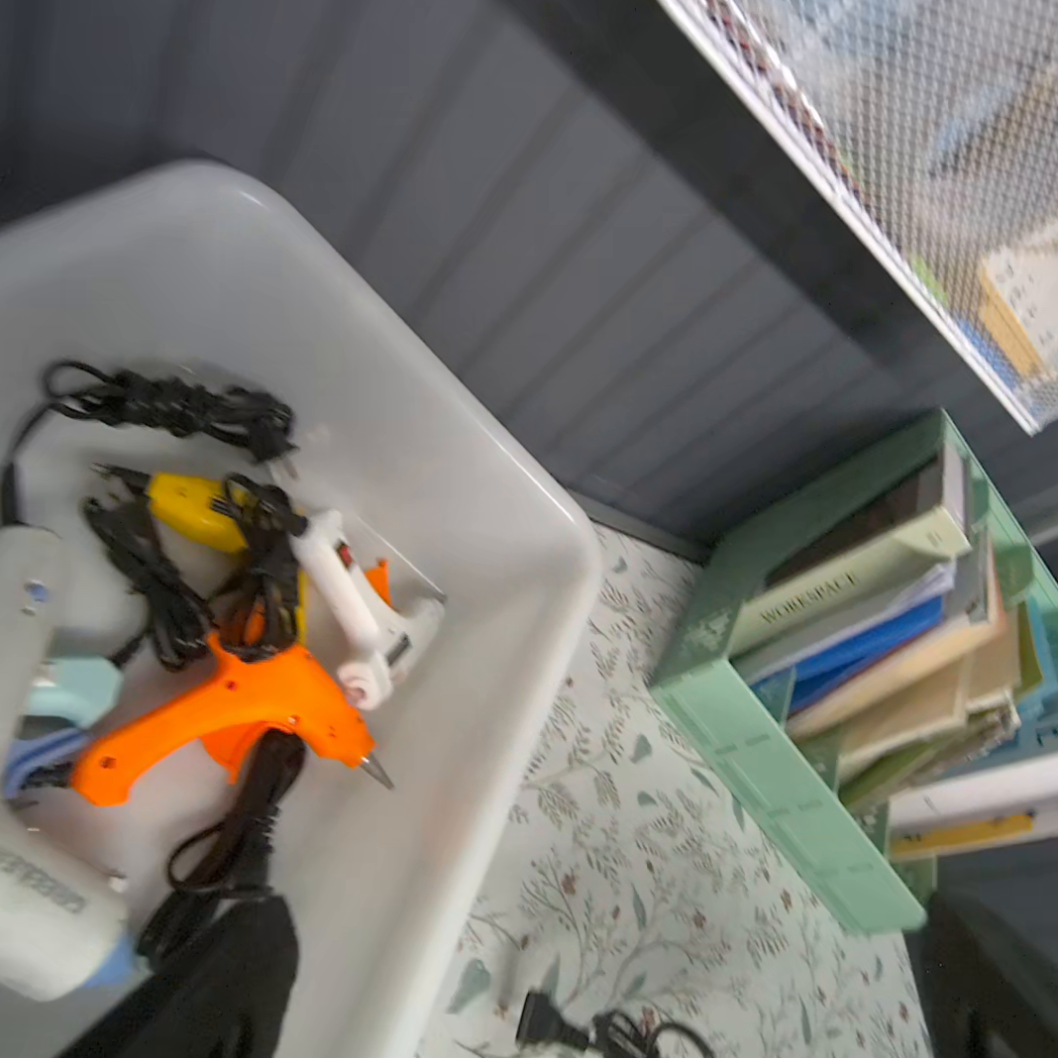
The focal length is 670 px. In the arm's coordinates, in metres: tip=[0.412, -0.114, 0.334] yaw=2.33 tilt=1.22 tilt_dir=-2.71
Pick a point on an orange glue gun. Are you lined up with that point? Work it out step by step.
Orange glue gun: pixel (278, 691)
Where the gripper would land if it went straight down: (124, 1024)
Gap right in the picture ≈ 0.014 m
Gap up in the picture ≈ 0.135 m
Picture right, in the arm's axes = (cos(yaw), sin(yaw)) = (cos(2.33), sin(2.33)) = (-0.688, 0.725)
Picture up, in the arm's axes = (-sin(yaw), cos(yaw)) = (-0.725, -0.688)
Move = gap right × picture right + gap up × picture up = 0.014 × (-0.688, 0.725) + 0.135 × (-0.725, -0.688) = (-0.108, -0.083) m
Goal = tip + move = (0.412, -0.114) + (-0.108, -0.083) = (0.304, -0.197) m
Distance to move = √((-0.108)² + (-0.083)²) = 0.136 m
Lined up (within 0.02 m)? 0.136 ≥ 0.02, so no
